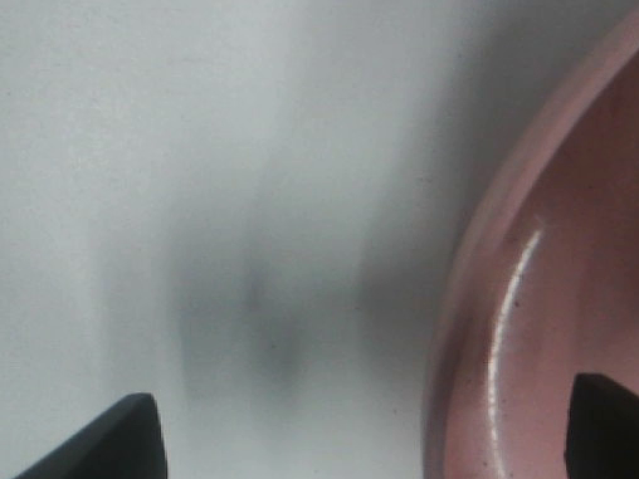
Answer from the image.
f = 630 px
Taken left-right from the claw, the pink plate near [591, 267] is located 49 mm right.
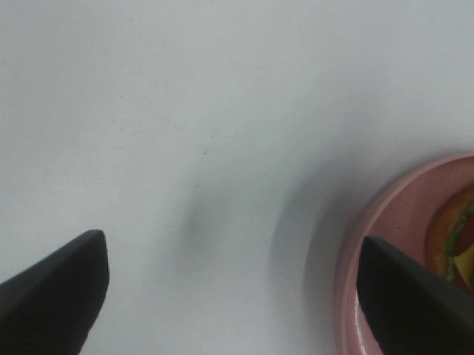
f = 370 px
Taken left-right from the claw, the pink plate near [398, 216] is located 102 mm right.
